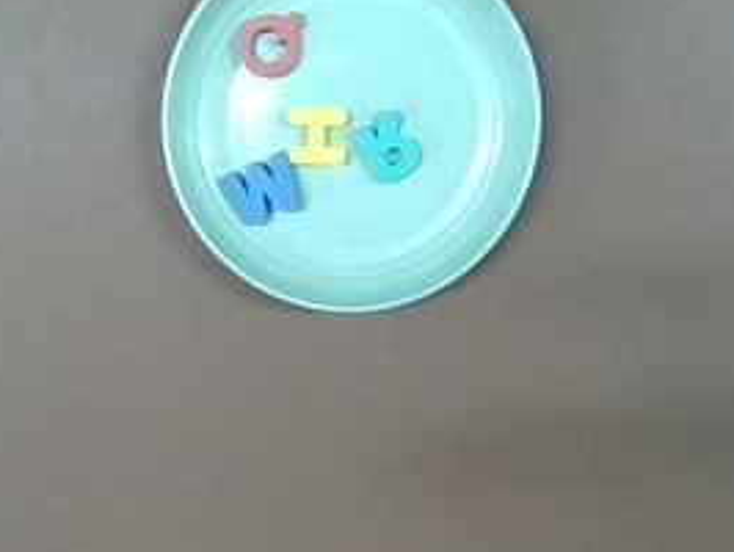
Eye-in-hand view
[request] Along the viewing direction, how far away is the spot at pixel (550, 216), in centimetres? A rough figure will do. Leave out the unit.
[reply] 61
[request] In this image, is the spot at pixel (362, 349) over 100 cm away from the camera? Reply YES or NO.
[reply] NO
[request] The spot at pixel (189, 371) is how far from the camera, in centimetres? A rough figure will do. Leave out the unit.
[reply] 61
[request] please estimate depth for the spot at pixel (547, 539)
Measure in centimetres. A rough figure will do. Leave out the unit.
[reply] 63
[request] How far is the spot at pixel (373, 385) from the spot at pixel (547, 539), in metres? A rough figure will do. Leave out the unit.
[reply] 0.14
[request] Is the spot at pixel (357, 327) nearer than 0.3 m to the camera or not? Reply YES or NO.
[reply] NO
